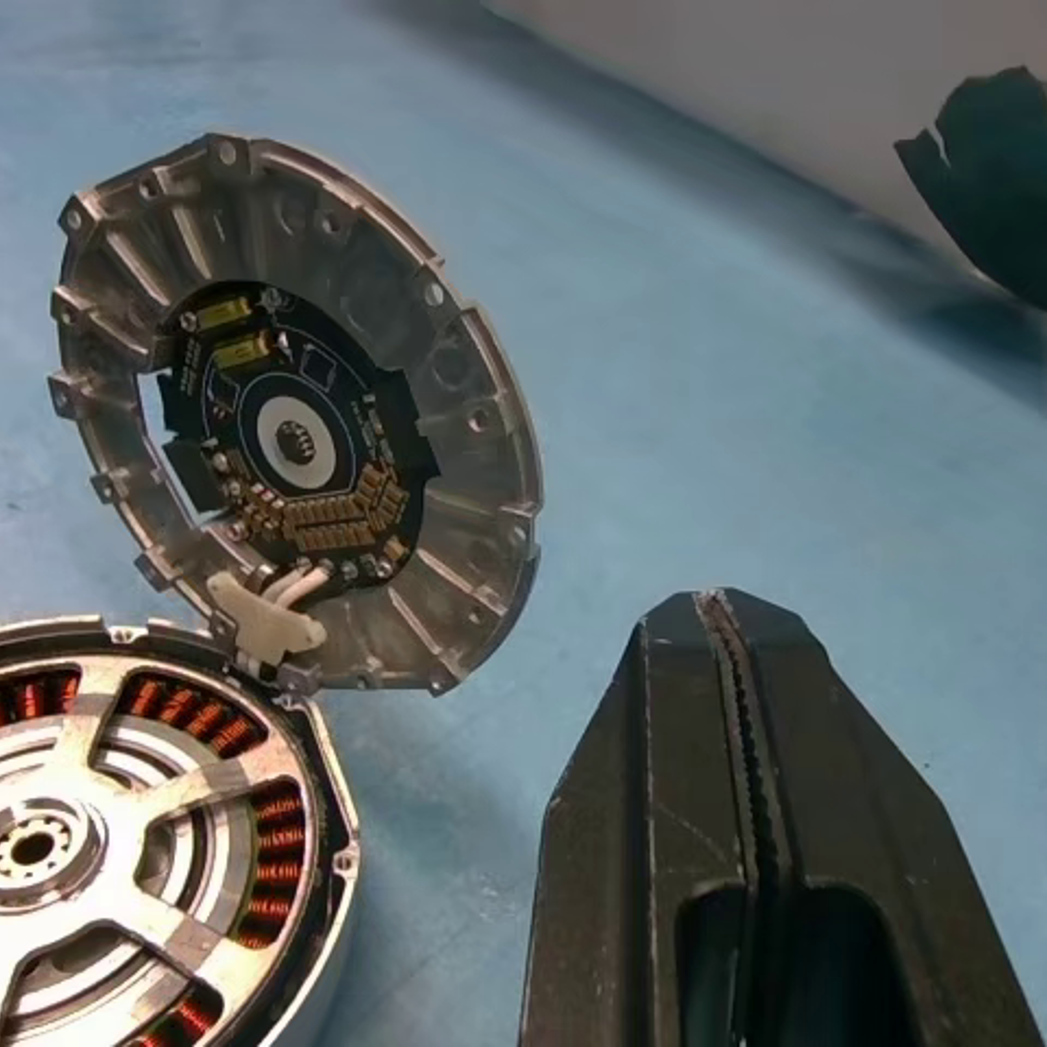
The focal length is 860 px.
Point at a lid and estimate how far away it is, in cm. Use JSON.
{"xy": [337, 496], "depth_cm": 14.8}
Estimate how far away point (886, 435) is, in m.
0.369
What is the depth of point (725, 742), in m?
0.071
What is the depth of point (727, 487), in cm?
31.3
